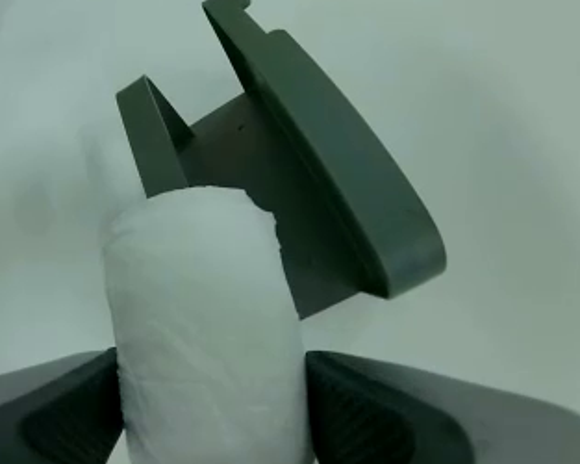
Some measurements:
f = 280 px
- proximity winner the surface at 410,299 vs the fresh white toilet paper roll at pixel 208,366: fresh white toilet paper roll at pixel 208,366
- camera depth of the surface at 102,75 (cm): 24.7
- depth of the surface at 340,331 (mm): 176
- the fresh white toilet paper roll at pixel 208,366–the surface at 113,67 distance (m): 0.340
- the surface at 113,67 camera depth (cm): 24.7
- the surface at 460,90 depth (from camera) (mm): 192
